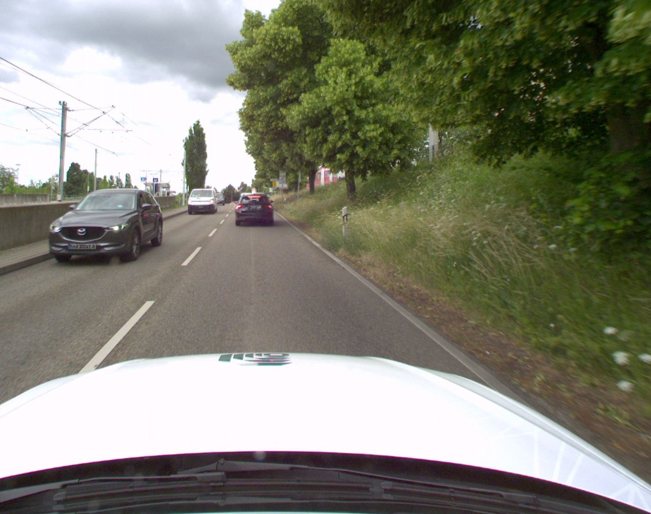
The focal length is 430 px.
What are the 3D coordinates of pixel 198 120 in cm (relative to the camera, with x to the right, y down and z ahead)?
(-1895, -2001, 5993)

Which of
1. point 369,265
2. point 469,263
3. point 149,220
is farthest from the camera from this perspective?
point 149,220

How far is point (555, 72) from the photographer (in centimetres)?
476

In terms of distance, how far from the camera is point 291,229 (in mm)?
17484

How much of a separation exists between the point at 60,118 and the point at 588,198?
2825 cm

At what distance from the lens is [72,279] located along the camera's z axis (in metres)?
7.22

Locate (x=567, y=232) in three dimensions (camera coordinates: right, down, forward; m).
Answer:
(2.78, -0.33, 5.70)

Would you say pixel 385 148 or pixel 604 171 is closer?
pixel 604 171

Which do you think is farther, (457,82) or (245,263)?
(245,263)

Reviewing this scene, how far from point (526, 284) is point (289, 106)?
45.0ft

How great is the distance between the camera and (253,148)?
3390 cm

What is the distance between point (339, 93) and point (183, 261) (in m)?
8.32

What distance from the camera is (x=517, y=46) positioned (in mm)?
4269

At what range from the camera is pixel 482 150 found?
7.39 metres

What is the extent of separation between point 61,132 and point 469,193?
25.1 metres

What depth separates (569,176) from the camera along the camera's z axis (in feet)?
19.6

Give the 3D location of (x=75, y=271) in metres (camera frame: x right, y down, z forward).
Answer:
(-5.06, 0.33, 8.08)

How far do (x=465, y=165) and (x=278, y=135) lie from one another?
1225cm

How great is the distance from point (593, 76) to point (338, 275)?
494 centimetres

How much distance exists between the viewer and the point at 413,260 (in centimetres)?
816

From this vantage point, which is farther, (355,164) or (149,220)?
(355,164)

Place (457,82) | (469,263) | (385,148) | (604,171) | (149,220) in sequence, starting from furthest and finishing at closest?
1. (385,148)
2. (149,220)
3. (469,263)
4. (604,171)
5. (457,82)

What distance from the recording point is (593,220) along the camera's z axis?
5722 millimetres
